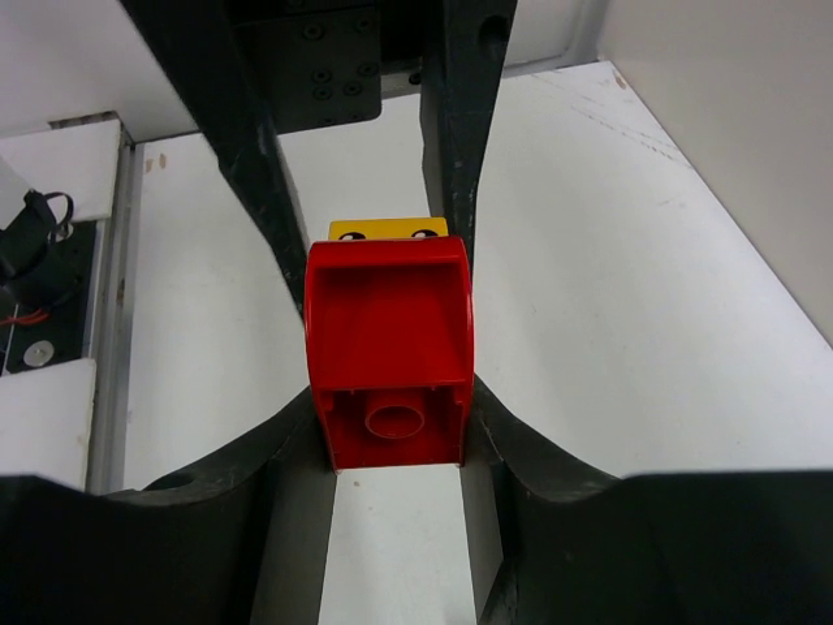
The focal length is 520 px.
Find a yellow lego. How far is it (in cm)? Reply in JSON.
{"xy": [414, 227], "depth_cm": 13.4}
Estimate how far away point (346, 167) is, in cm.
66.7
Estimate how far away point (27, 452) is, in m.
0.477
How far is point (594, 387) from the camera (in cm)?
49.6
